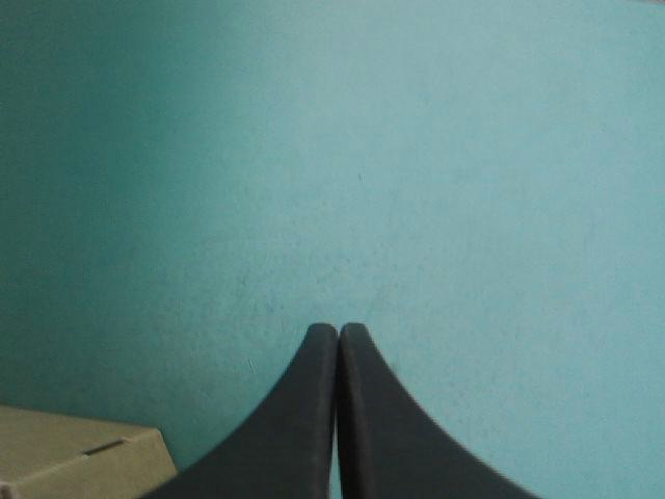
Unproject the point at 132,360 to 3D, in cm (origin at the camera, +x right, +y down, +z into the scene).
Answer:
(-13.0, 8.9, 34.0)

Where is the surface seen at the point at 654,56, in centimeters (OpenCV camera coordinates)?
(28.2, -14.7, 45.3)

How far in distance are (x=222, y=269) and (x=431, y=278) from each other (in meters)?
0.15

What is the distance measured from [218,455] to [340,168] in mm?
337

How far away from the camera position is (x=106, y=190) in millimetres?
376

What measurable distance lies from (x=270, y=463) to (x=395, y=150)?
0.35 m

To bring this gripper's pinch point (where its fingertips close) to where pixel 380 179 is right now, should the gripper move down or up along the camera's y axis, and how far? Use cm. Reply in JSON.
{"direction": "up", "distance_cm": 6.7}

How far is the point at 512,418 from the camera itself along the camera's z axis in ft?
1.14

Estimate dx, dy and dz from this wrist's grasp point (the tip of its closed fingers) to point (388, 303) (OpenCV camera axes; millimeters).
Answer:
(39, 24, 243)

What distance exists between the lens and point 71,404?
32.9cm

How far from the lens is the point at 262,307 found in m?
0.36

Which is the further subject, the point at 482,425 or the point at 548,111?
the point at 548,111

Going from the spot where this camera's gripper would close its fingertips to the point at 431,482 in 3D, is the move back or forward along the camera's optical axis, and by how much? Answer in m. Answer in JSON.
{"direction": "back", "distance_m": 0.060}

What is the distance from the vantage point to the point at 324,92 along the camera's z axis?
0.42 metres

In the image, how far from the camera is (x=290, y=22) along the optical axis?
43.8cm

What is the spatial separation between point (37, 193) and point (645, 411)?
45.2 centimetres

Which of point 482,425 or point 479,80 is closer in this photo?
point 482,425

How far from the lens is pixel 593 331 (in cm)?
37.0

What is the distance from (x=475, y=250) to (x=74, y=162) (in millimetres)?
304

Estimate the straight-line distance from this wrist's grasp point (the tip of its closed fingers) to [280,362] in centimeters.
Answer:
23.6

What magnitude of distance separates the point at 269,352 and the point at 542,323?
0.20 meters

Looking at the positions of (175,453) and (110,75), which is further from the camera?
(110,75)

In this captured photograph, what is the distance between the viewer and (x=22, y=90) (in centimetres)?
39.7

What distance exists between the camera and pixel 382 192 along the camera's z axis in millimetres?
393

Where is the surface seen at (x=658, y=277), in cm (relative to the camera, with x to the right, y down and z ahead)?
(24.5, 3.9, 38.7)
